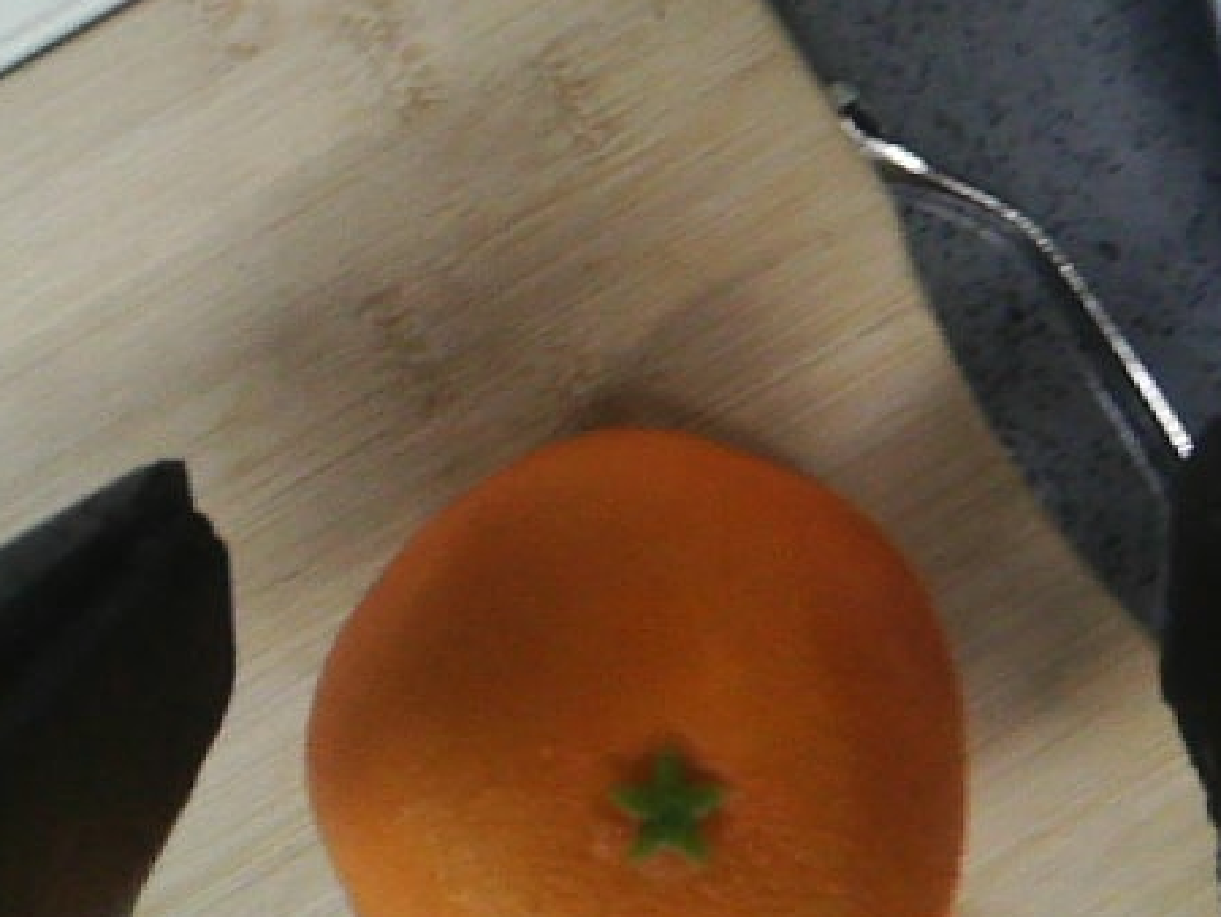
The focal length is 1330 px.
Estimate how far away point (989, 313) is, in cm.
20.3
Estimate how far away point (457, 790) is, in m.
0.130
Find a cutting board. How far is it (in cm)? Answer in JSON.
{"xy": [468, 172], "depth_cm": 18.9}
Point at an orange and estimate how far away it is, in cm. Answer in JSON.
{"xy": [636, 733], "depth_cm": 13.0}
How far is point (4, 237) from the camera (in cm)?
18.6
